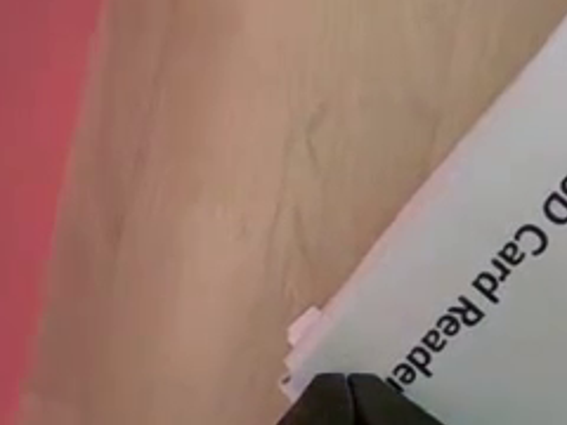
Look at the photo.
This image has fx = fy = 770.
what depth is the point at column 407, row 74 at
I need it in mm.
116 millimetres.

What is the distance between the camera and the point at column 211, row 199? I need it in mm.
115 millimetres.

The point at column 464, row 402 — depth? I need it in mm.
95 millimetres.

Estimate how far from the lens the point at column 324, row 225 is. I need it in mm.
112 millimetres.

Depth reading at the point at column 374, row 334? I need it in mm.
98 millimetres.

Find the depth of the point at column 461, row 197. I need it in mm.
98 millimetres.

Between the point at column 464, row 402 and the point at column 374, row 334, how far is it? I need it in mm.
14 millimetres.

